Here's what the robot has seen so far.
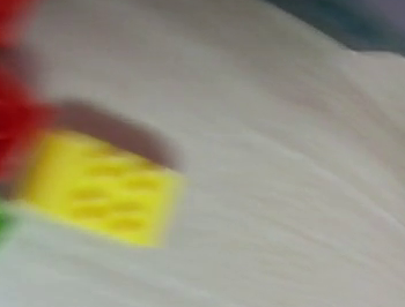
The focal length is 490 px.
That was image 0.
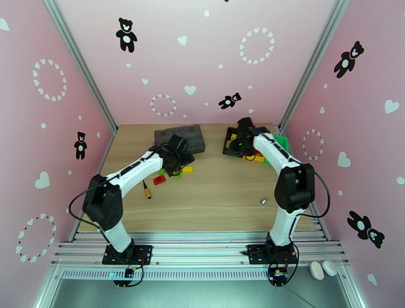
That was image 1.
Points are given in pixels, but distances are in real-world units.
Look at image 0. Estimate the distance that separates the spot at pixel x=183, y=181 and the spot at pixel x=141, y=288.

0.051 metres

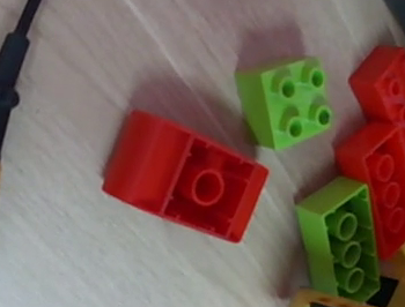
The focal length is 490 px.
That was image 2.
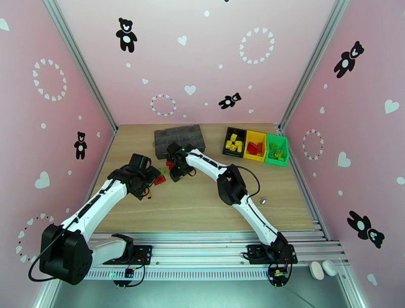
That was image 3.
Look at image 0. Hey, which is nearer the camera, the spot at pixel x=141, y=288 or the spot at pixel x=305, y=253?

the spot at pixel x=141, y=288

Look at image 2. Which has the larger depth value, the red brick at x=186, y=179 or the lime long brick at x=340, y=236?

the lime long brick

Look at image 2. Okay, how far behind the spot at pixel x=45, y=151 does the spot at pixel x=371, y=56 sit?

0.071 metres

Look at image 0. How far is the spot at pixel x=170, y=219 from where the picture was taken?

0.215 metres

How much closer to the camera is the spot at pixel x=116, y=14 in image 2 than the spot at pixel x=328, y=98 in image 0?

0.087 metres

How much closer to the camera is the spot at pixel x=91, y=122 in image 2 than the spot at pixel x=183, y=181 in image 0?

0.044 metres

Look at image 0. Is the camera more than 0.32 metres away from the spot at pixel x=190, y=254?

no

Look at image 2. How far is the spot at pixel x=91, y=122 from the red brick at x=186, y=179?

0.039 metres

